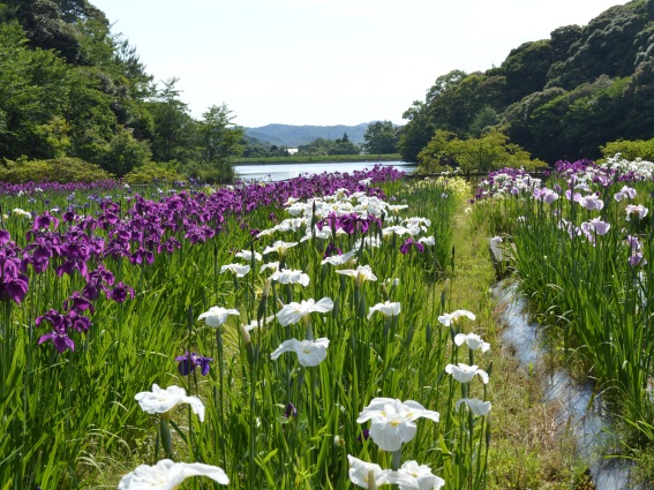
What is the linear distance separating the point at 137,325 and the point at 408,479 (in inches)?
108

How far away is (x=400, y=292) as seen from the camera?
417 cm

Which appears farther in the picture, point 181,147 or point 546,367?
point 181,147

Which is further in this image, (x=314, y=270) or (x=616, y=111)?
(x=616, y=111)

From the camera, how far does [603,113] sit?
129 ft

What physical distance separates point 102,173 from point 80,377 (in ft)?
71.3

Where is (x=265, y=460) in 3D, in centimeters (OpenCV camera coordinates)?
(-19, 67, 182)

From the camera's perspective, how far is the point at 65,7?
181 ft

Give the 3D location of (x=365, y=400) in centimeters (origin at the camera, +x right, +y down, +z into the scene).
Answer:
(16, 66, 249)

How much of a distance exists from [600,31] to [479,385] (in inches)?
2105

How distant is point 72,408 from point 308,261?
2377 millimetres

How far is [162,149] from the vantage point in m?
42.1

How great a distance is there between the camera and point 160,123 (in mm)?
42786

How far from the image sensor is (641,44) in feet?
147

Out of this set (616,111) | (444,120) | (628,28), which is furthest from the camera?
(444,120)

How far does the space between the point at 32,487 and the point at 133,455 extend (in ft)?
2.59

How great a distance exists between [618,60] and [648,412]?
171 feet

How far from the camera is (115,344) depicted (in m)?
3.14

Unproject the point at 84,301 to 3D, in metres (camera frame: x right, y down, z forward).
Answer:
(-1.10, 0.26, 2.64)

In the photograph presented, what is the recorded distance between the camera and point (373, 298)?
152 inches

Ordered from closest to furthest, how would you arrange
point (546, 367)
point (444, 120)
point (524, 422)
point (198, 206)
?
point (524, 422)
point (546, 367)
point (198, 206)
point (444, 120)

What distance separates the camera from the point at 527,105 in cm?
4407

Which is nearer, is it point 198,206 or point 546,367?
point 546,367
